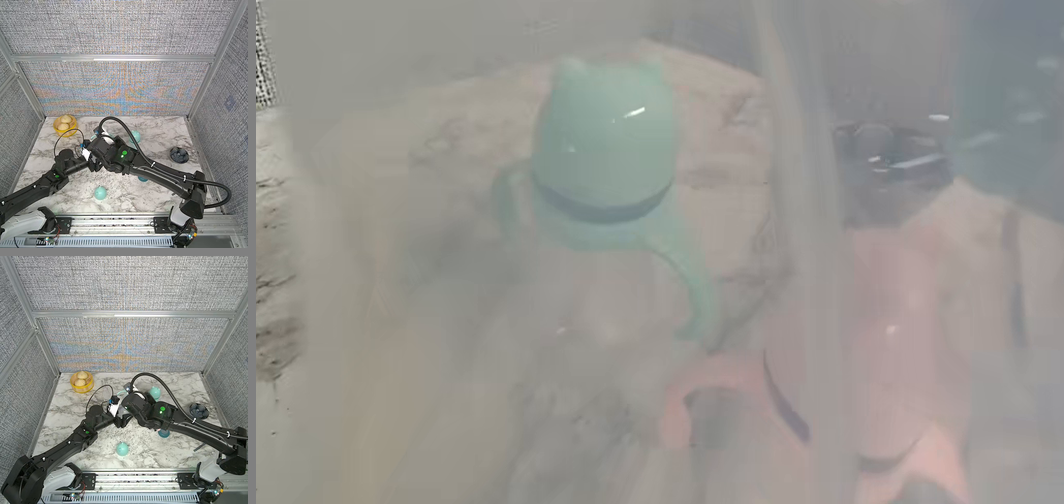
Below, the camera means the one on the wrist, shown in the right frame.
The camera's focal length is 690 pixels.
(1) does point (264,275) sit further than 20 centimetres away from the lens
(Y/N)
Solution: Y
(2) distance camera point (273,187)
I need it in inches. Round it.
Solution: About 18 inches from the camera.
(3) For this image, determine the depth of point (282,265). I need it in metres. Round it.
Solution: Somewhere near 0.40 metres.
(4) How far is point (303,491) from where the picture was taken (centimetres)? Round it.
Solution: Looks like 32 centimetres.
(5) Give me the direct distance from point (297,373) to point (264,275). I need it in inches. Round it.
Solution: I get 3 inches.
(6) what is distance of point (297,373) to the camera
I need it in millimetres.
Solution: 357 millimetres.
